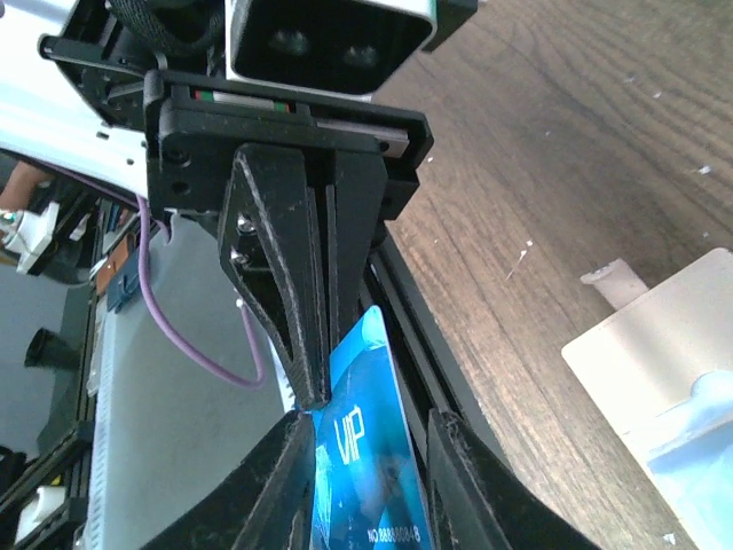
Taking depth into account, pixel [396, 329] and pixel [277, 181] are 26 cm apart.
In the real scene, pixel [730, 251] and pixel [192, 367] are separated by 53 cm, point to point.
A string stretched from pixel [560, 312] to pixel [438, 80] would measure 28 cm.
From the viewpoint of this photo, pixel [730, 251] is 24 cm away.
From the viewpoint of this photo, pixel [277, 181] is 13 cm away.
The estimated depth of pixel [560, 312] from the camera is 29 cm.
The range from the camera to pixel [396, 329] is 37 cm.
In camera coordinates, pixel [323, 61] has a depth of 11 cm.
